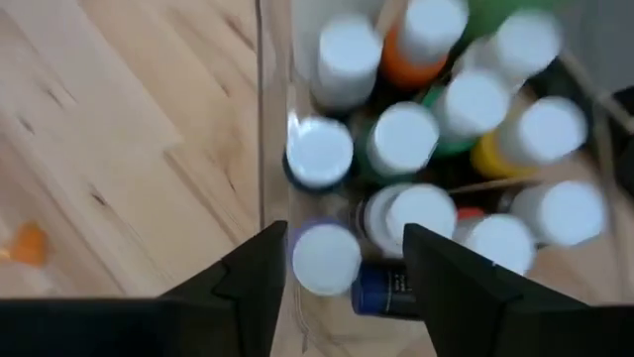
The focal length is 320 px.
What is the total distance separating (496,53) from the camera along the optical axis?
0.142 m

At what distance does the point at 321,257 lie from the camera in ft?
0.434

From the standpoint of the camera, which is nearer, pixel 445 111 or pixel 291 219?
pixel 445 111

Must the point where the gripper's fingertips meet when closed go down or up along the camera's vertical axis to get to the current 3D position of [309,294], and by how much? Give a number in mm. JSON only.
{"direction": "down", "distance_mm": 60}

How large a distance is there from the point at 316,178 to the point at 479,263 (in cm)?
6.9

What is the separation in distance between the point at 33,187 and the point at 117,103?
81 millimetres

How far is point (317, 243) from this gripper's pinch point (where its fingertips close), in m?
0.028

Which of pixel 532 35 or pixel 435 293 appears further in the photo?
pixel 532 35

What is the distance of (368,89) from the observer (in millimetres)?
149

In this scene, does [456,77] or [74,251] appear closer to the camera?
[456,77]

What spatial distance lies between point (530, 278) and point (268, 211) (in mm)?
193

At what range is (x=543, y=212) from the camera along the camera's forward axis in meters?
0.132

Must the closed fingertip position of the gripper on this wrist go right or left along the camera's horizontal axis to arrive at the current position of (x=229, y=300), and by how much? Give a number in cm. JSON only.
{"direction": "left", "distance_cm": 2.6}

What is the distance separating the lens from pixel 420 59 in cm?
15.3

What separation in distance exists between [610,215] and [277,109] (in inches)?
10.17

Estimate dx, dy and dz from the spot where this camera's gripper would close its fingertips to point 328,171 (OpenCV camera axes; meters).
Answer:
(-0.006, -0.022, 0.019)

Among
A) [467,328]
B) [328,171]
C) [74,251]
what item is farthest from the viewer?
[74,251]

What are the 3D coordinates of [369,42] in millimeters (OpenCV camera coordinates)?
(21, -58, 134)

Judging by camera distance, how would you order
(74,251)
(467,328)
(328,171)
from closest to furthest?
(467,328) < (328,171) < (74,251)

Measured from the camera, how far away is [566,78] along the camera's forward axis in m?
0.232

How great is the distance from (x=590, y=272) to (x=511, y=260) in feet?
0.531

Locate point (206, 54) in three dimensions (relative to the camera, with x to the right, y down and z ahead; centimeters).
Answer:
(-8.3, -9.4, 23.9)

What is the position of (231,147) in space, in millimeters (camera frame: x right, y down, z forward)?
(-62, -24, 232)

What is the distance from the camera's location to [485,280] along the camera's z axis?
0.066m

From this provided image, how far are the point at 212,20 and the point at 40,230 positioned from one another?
7.58 inches

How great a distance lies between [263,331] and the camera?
0.254 feet

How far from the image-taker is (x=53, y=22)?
237mm
